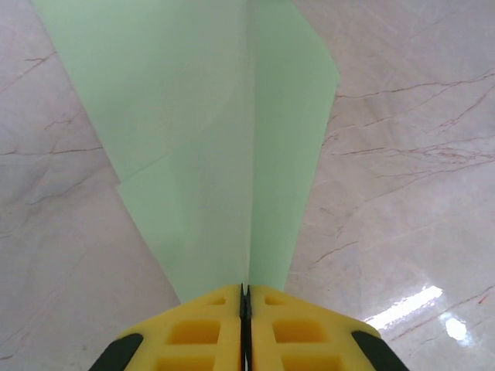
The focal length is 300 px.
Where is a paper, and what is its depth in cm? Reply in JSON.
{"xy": [206, 96], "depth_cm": 12.1}
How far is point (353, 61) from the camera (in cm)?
12.4
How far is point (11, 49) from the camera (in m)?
0.125
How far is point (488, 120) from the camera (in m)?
0.122
